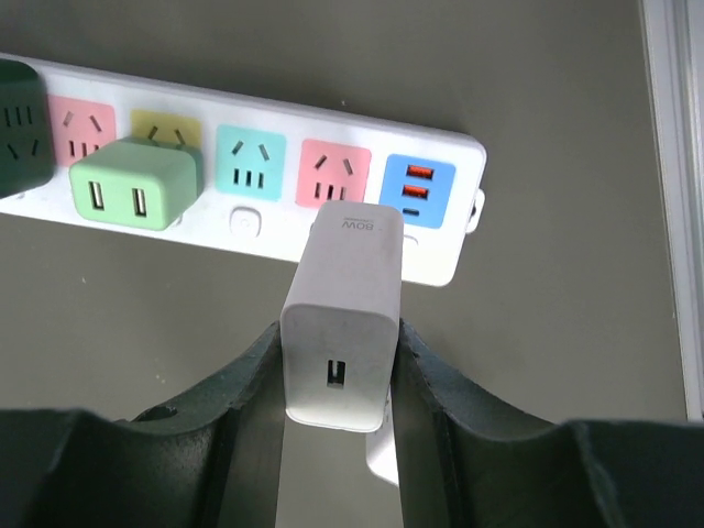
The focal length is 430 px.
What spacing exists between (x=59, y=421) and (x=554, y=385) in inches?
12.67

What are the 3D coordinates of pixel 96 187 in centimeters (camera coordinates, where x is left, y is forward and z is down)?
(10.4, 17.4, -3.3)

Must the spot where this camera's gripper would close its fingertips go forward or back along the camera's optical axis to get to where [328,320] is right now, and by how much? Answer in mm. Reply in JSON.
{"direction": "back", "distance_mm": 38}

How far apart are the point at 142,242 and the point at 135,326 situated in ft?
0.209

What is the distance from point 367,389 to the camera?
12.1 cm

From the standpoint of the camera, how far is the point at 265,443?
0.094 m

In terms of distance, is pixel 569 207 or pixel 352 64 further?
pixel 569 207

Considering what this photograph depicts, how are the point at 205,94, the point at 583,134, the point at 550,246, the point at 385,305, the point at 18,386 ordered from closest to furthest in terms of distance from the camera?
the point at 385,305
the point at 205,94
the point at 583,134
the point at 550,246
the point at 18,386

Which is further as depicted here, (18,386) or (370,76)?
(18,386)

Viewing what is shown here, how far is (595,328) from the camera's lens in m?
0.280

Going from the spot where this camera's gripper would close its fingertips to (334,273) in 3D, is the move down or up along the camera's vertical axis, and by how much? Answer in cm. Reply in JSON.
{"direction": "up", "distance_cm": 1.9}

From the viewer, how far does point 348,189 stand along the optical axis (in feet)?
0.710

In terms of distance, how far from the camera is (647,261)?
0.259m

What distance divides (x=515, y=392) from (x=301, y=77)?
24.8cm

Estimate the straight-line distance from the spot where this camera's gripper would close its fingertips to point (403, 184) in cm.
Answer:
9.4

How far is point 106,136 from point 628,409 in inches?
14.74

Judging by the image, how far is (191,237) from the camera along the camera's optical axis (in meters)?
0.232

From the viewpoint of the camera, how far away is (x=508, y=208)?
0.248m

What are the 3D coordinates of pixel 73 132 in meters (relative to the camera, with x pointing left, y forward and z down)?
(0.136, 0.208, -0.066)

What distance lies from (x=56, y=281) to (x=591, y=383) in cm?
36.8

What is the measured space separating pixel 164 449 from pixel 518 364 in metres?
0.287

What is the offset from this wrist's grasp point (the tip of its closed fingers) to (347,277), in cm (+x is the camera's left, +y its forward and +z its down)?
(-0.2, -3.2, -1.7)

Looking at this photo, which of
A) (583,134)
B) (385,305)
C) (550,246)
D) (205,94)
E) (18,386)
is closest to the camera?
(385,305)

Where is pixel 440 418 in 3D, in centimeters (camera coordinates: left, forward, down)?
(-1.4, 6.9, 2.4)

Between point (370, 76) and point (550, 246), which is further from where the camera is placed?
point (550, 246)

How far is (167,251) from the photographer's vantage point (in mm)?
267

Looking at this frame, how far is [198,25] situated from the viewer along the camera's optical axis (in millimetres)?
214
